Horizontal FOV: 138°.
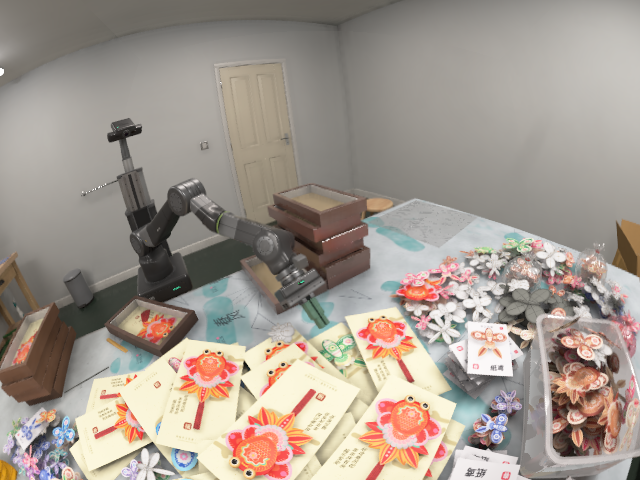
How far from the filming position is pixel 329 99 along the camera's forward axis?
3282 mm

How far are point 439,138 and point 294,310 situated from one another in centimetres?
256.4

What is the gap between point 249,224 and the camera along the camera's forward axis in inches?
27.75

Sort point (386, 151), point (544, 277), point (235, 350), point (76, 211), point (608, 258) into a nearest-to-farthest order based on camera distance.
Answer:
point (235, 350), point (544, 277), point (608, 258), point (76, 211), point (386, 151)

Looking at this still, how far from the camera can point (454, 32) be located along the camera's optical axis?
5.908 feet

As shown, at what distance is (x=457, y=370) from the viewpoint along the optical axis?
46.3 centimetres

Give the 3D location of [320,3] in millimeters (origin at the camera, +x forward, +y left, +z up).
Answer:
(2110, -5, 2588)

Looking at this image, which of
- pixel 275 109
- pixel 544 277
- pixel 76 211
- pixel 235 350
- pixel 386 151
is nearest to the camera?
pixel 235 350

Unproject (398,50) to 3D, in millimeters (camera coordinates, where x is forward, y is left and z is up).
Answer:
(2410, -893, 2156)

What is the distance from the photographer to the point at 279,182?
3288 millimetres

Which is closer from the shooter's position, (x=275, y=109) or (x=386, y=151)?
(x=275, y=109)

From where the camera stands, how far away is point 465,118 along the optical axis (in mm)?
2171

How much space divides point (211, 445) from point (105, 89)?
3.040 meters

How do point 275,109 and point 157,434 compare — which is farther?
point 275,109

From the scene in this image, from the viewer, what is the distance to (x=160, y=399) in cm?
44.8

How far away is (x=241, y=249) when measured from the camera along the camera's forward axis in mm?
2803

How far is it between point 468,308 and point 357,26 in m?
3.579

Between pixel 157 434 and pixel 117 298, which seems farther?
pixel 117 298

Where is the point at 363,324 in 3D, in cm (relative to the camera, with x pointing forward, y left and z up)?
(66.9, -11.4, -22.1)

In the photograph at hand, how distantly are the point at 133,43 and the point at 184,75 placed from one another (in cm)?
72.4

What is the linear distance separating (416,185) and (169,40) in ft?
10.786

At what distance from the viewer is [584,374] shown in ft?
0.815

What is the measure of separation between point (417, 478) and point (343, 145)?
3.803 meters
